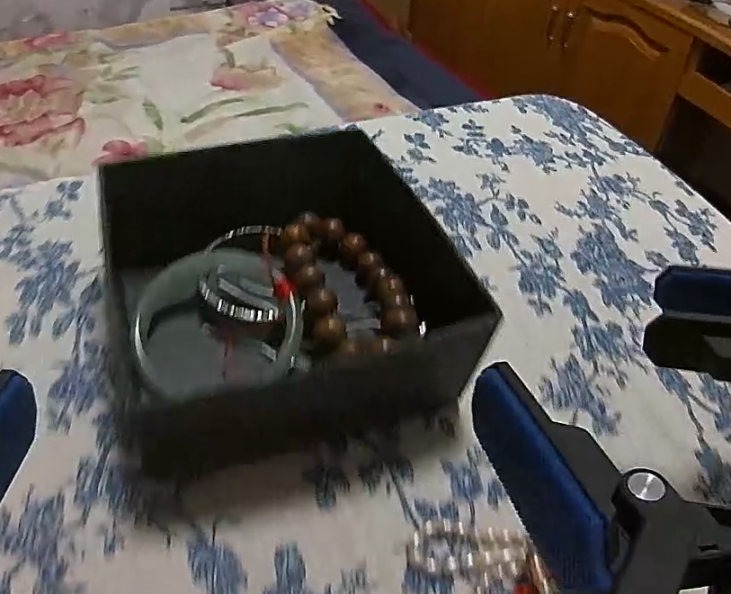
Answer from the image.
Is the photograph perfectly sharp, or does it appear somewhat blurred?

Somewhat blurred.

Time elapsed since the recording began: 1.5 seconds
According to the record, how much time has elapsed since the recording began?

1.5 seconds.

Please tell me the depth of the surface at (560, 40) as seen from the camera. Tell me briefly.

Roughly 137.3 centimeters.

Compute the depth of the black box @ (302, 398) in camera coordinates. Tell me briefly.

Estimated at 17.4 centimeters.

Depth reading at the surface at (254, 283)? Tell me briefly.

Estimated at 23.1 centimeters.

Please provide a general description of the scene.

An open black box containing a pale green bangle, a brown beaded bracelet and some silver-coloured jewellery rests on a white cloth with a blue floral pattern. A string of pearl-like beads lies on the cloth near dark gripper fingers with blue pads. Another floral fabric and wooden cabinetry are visible in the background.

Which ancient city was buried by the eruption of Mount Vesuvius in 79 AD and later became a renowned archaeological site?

The ancient city was Pompeii.

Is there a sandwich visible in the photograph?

No, there is not.

